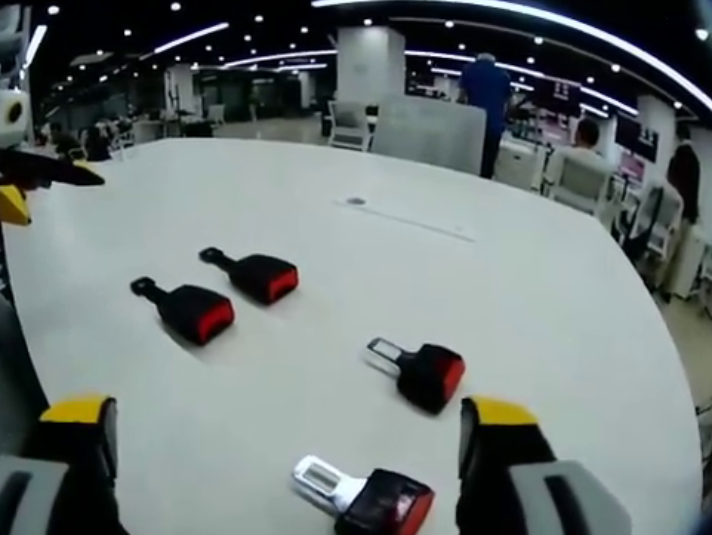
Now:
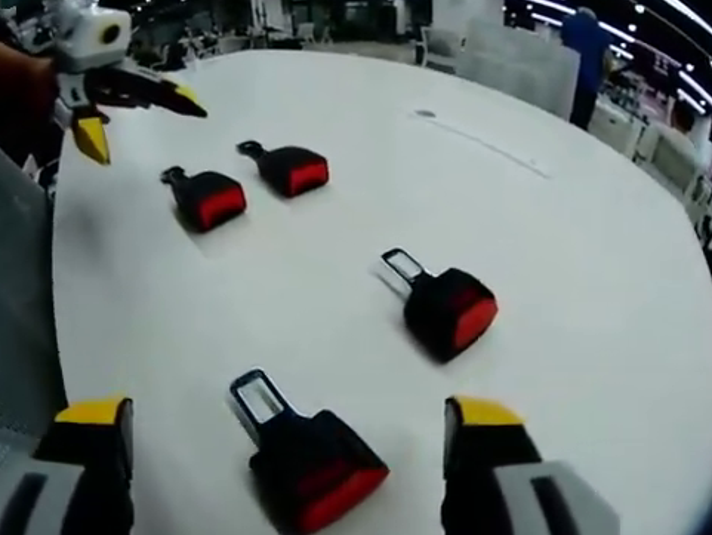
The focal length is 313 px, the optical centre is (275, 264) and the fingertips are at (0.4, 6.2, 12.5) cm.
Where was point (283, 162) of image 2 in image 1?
[257, 272]
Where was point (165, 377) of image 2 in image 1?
[224, 484]
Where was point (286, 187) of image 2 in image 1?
[265, 295]
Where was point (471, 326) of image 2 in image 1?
[452, 384]
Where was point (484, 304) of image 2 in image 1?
[456, 365]
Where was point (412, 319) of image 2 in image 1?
[405, 390]
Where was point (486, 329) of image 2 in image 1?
[459, 382]
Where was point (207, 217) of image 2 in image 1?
[204, 332]
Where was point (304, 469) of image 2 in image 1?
[385, 511]
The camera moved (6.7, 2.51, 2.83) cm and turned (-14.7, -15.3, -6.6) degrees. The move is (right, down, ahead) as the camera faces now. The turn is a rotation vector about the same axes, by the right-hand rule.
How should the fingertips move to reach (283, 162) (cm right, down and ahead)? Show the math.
Match in image 1: (257, 272)
Lens distortion: small
With the camera's turn undone = (257, 272) rotated by (14.7, 15.3, 6.6) degrees = (347, 192)
Shift in x = 347 - 283 = 64 px
Pixels from centre = 347 - 275 = 72 px
Depth = (focal length · move right - pixels from centre · move ahead) / shift = (313 · 6.7 - 72 · 2.83) / 64 = (2097.1 - 203.76) / 64 = 1893.34 / 64 = 29.6 cm
Right of the camera ≈ 0.8 cm
Down from the camera ≈ -10.0 cm
Offset = (right, down, depth) - fingertips = (0.8, -10.0, 29.6) - (0.4, 6.2, 12.5) = (0.4, -16.2, 17.1) cm
Would closing now pinch that exact spot? no
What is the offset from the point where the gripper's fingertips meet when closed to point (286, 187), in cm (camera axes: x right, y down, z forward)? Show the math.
Match in image 1: (265, 295)
Lens distortion: small
With the camera's turn undone = (265, 295) rotated by (14.7, 15.3, 6.6) degrees = (352, 217)
Shift in x = 352 - 286 = 66 px
Pixels from centre = 352 - 275 = 77 px
Depth = (focal length · move right - pixels from centre · move ahead) / shift = (313 · 6.7 - 77 · 2.83) / 66 = (2097.1 - 217.91) / 66 = 1879.19 / 66 = 28.5 cm
Right of the camera = (x - centre x) · depth / focal length = (286 - 275) · 28.5 / 313 = 1.0 cm
Down from the camera = (y - centre y) · depth / focal length = (187 - 264) · 28.5 / 313 = -7.0 cm
Offset = (right, down, depth) - fingertips = (1.0, -7.0, 28.5) - (0.4, 6.2, 12.5) = (0.6, -13.2, 16.0) cm
Would closing now pinch that exact spot? no
